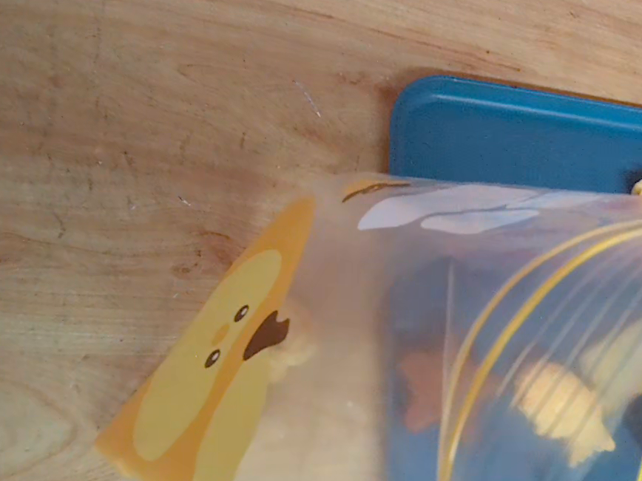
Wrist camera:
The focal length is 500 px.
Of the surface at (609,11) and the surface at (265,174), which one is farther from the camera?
It's the surface at (609,11).
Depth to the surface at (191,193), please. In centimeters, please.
The depth is 27.8 cm.
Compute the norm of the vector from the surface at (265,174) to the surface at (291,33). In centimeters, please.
Around 8.8 cm, point to point.
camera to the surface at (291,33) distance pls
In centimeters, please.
Looks like 31.7 cm.
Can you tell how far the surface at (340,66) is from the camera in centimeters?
About 31.2 cm from the camera.
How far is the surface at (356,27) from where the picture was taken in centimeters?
Estimated at 32.3 cm.
